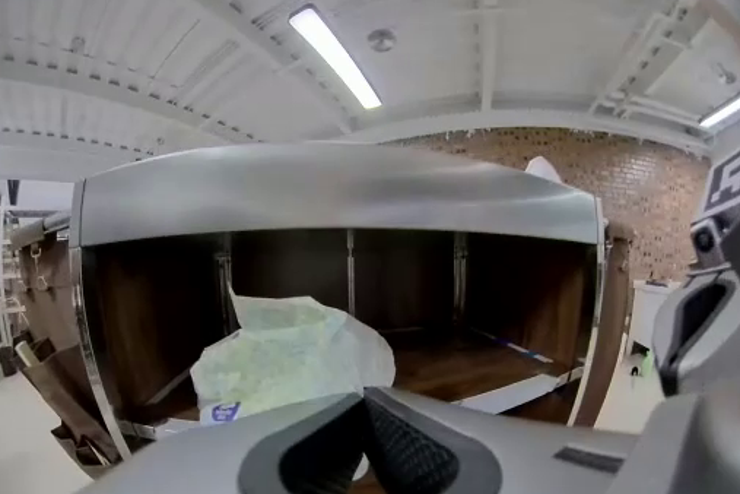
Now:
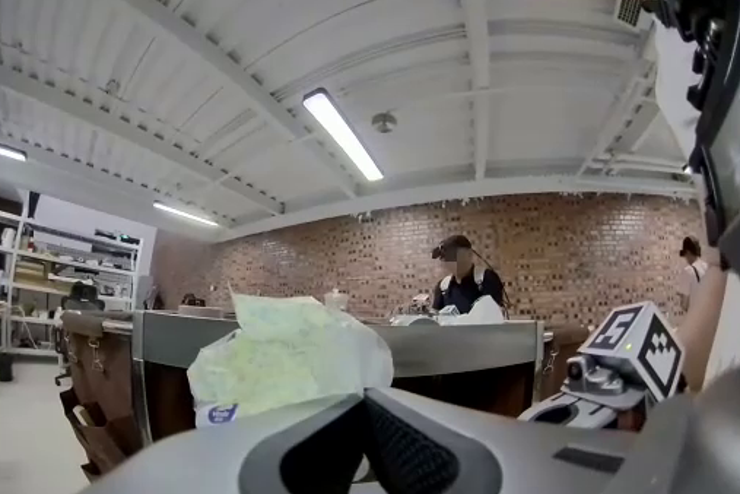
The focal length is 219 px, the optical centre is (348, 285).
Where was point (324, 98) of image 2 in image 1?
[313, 14]
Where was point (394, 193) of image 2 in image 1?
[394, 125]
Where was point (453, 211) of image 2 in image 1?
[457, 142]
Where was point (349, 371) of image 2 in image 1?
moved
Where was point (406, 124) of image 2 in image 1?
[405, 46]
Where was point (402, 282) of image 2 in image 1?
hidden
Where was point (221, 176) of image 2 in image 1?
[203, 121]
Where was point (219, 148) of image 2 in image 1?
[199, 90]
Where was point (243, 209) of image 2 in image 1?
[229, 158]
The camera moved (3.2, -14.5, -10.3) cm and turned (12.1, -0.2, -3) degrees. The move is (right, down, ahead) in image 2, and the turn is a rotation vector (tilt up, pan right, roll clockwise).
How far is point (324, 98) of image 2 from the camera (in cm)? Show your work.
Match in image 1: (313, 14)
Lens distortion: too large to triangulate
Depth ≈ 115.3 cm
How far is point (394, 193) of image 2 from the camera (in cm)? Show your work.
Match in image 1: (394, 125)
Lens distortion: too large to triangulate
Depth ≈ 259.0 cm
